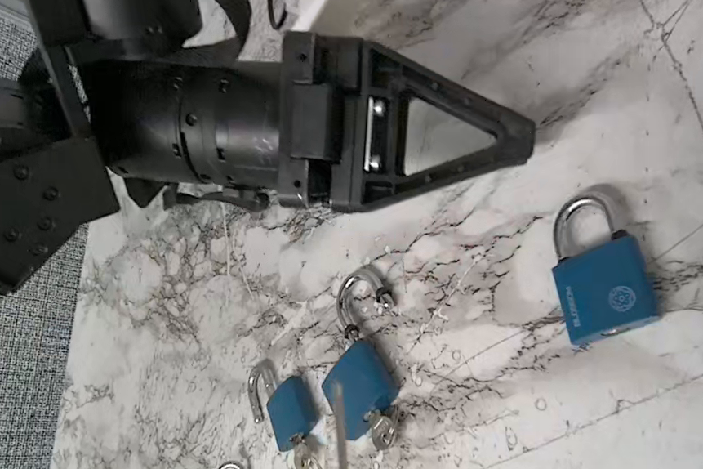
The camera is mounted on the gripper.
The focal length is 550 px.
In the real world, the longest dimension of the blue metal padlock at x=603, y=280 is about 2.6 in.
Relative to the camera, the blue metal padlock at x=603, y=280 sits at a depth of 9.1 in.
